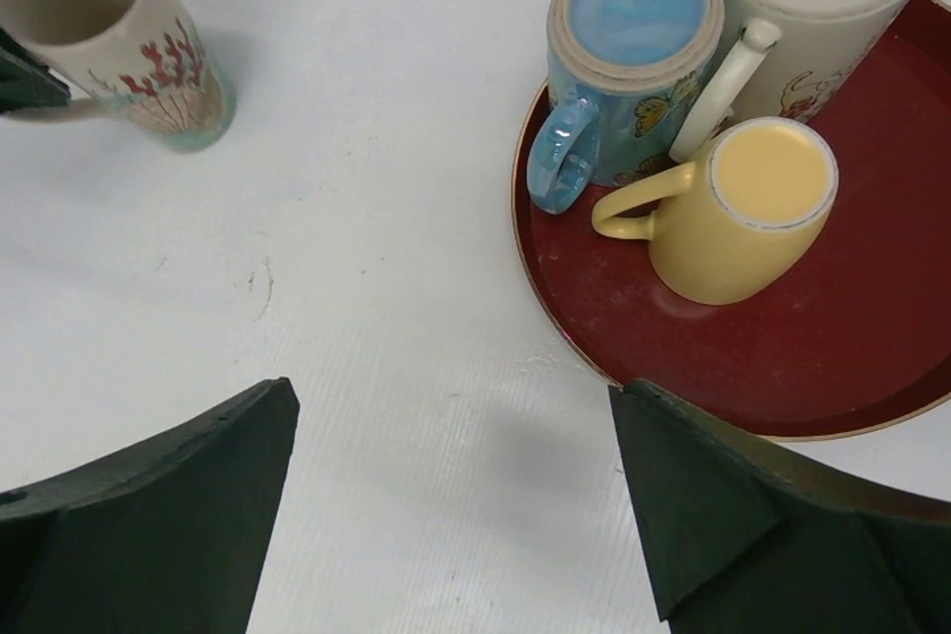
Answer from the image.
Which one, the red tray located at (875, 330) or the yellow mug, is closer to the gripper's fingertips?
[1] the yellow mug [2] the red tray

1

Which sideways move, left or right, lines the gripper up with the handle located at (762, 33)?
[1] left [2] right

2

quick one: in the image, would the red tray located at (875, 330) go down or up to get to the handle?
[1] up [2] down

1

